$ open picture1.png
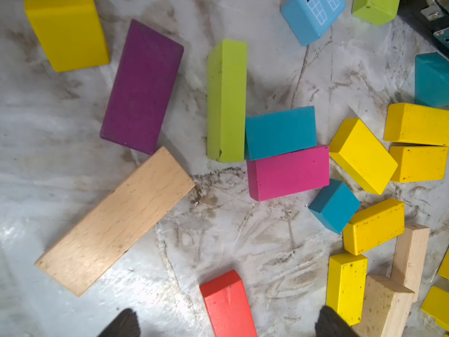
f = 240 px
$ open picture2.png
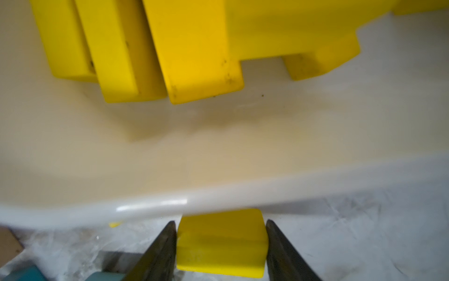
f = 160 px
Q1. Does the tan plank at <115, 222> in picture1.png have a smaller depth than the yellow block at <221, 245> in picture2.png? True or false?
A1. false

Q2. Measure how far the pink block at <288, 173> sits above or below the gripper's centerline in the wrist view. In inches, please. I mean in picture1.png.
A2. 0.7 inches up

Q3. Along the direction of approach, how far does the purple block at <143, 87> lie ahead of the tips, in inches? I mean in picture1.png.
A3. ~2.9 inches

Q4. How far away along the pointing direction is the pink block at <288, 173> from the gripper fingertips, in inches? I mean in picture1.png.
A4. ~3.6 inches

